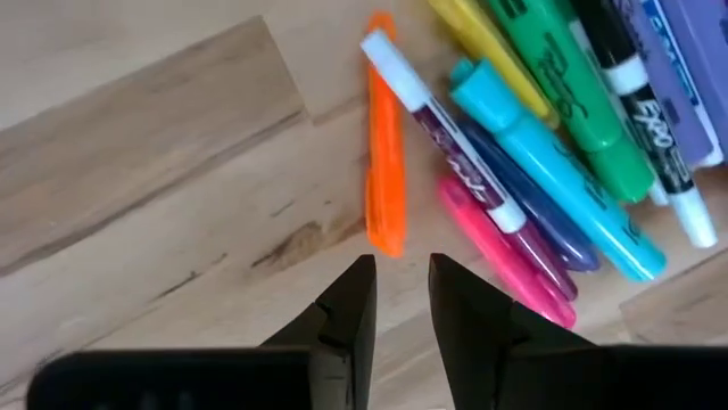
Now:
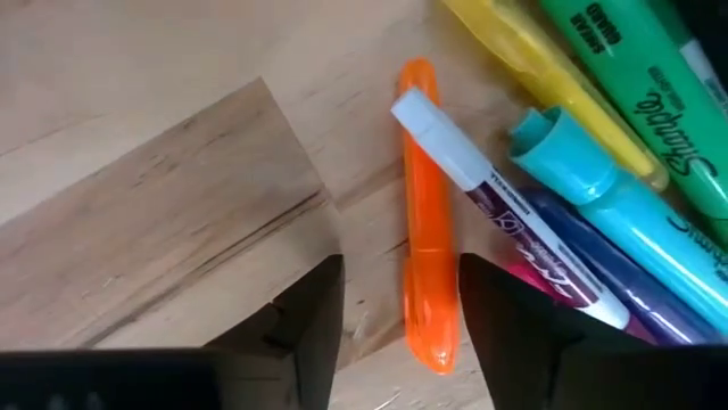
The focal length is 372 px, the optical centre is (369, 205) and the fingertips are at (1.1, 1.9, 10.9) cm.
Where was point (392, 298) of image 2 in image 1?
[355, 198]
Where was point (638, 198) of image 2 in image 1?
[534, 129]
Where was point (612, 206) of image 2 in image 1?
[516, 134]
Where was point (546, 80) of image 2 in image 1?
[475, 37]
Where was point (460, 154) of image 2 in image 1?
[409, 82]
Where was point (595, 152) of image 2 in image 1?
[507, 93]
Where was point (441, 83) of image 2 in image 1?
[400, 35]
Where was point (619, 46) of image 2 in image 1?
[526, 15]
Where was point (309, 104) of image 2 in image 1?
[299, 41]
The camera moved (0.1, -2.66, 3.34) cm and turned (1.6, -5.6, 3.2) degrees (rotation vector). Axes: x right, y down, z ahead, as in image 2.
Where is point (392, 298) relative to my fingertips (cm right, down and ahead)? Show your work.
Match in image 1: (355, 198)
Lens distortion: small
Corrected for the turn = (355, 198) rotated by (-1.6, 5.6, -3.2) degrees = (391, 208)
Shift in y = 208 - 298 = -90 px
Pixels from centre = 208 - 205 = 3 px
Depth = (focal length * move down - pixels from centre * move ahead) / shift = (372 * (-2.66) - 3 * 3.34) / (-90) = (-989.52 - 10.02) / (-90) = -999.54 / (-90) = 11.1 cm
Right of the camera = (x - centre x) * depth / focal length = (392 - 369) * 11.1 / 372 = 0.7 cm
Down from the camera = (y - centre y) * depth / focal length = (298 - 205) * 11.1 / 372 = 2.8 cm
Offset = (right, down, depth) - fingertips = (0.7, 2.8, 11.1) - (1.1, 1.9, 10.9) = (-0.4, 0.9, 0.2) cm
Between the fingers? yes
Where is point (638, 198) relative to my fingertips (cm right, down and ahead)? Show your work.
Match in image 1: (534, 129)
Lens distortion: small
Corrected for the turn = (534, 129) rotated by (-1.6, 5.6, -3.2) degrees = (574, 126)
Shift in y = 126 - 198 = -72 px
Pixels from centre = 126 - 205 = -79 px
Depth = (focal length * move down - pixels from centre * move ahead) / shift = (372 * (-2.66) - (-79) * 3.34) / (-72) = (-989.52 - (-263.86)) / (-72) = -725.66 / (-72) = 10.1 cm
Right of the camera = (x - centre x) * depth / focal length = (638 - 369) * 10.1 / 372 = 7.3 cm
Down from the camera = (y - centre y) * depth / focal length = (198 - 205) * 10.1 / 372 = -0.2 cm
Offset = (right, down, depth) - fingertips = (7.3, -0.2, 10.1) - (1.1, 1.9, 10.9) = (6.2, -2.1, -0.8) cm
Between the fingers? no
